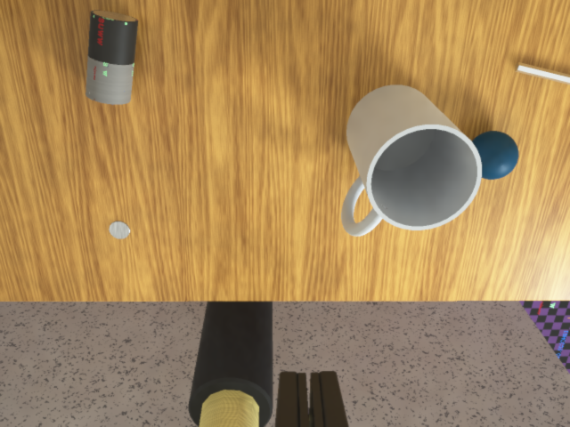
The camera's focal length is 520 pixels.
Input: Can you tell how far the ball near (496,154) is from the camera? Report lengths in inches. Format: JSON
Output: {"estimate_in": 16.1}
Input: Pick the nearer of the battery near (110,57) and the mug near (411,165). Format: JSON
Output: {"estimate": "battery"}
Input: Quick one: depth of the coin near (119,229)? Report lengths in inches. Format: JSON
Output: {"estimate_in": 18.7}
